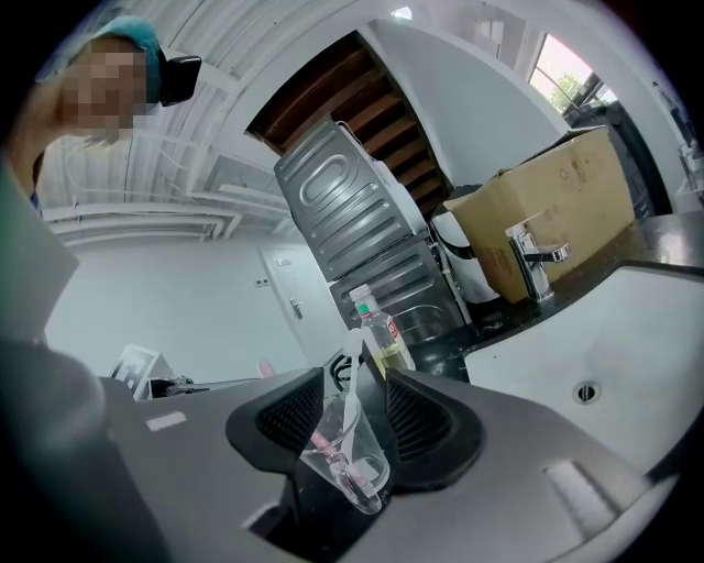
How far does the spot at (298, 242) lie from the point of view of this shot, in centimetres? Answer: 310.3 centimetres.
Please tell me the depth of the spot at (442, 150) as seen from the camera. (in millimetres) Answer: 1370 millimetres.
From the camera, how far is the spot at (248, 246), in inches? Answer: 85.4 inches.
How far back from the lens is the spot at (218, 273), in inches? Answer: 66.2 inches.
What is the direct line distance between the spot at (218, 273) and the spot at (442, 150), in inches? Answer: 115.1 inches.
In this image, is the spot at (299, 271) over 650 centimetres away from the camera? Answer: Nope.
